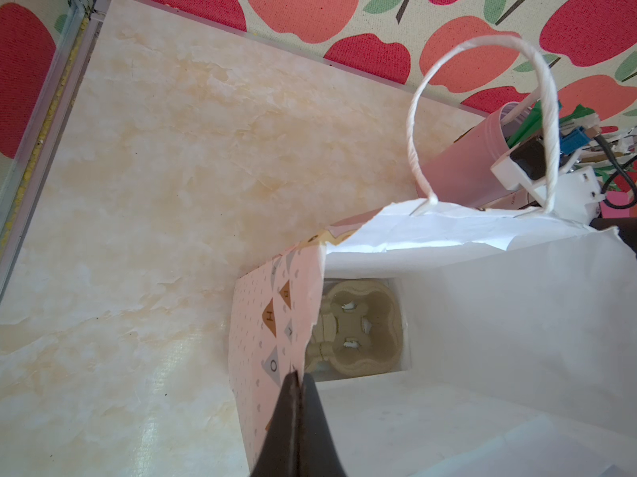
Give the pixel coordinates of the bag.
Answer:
[500,309]

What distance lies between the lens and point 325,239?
105 mm

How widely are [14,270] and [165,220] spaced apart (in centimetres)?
15.5

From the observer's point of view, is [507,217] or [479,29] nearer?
[507,217]

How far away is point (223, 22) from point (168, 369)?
527 mm

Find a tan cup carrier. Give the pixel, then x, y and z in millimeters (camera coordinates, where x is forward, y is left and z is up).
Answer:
(360, 330), at (369, -55, -116)

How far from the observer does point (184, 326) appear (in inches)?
12.18

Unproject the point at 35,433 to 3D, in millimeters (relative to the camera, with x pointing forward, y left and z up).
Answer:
(240, 274, -177)

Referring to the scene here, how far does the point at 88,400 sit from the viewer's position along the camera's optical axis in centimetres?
26.0

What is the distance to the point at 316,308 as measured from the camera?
9.4 cm

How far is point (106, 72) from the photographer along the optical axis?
34.7 centimetres

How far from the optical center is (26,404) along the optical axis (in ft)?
0.794

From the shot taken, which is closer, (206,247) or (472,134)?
(206,247)

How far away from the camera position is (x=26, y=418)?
0.787ft

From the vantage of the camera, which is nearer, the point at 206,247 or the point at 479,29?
the point at 206,247

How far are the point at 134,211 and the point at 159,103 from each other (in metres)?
0.157

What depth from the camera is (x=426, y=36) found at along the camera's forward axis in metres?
0.497

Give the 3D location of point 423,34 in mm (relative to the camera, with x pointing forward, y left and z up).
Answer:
(495, -188, 347)

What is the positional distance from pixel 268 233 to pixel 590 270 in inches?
12.80
